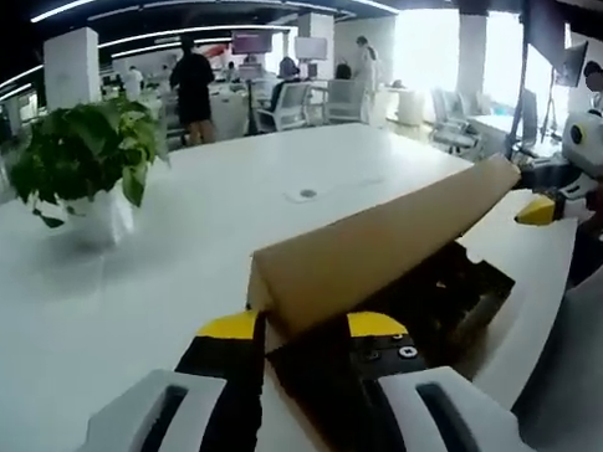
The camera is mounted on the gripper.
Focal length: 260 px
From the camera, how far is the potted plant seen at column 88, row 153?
31.3cm or so.
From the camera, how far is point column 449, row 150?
268.4cm or so.
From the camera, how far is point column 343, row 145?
98.1cm or so.
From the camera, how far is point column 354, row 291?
10.6cm or so.
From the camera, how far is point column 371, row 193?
64.9cm or so.
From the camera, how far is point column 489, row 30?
279.2cm or so.
